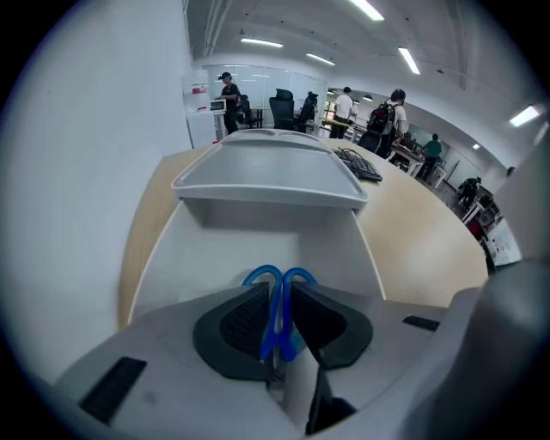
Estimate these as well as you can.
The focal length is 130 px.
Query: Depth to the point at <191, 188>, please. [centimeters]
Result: 9.6cm
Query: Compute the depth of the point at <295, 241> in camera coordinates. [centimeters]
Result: 16.1cm
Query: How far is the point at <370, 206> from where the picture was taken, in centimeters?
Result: 24.3cm
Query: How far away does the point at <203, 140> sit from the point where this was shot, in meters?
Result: 1.204m
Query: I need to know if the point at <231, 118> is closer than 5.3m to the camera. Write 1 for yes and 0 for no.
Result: 1
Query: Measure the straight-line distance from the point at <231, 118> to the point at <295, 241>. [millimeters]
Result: 3490mm
